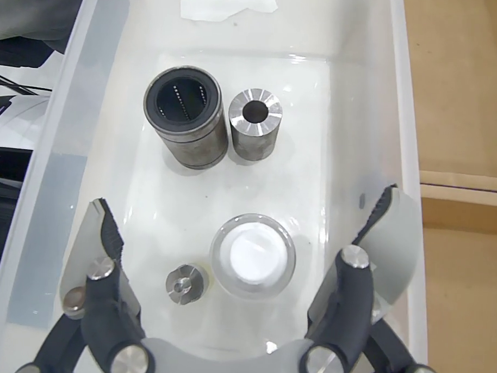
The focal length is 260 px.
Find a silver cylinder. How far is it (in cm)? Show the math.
Pixel: (256, 109)
Edges: (230, 124), (279, 124)
Span in pixels = 279 − 230 = 49 px
Real span ≈ 3.4 cm
Depth = focal length × real span / span in pixels = 260 × 3.4 / 49 = 18.0 cm
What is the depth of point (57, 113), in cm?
14.0
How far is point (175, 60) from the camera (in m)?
0.260
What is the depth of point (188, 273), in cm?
16.6
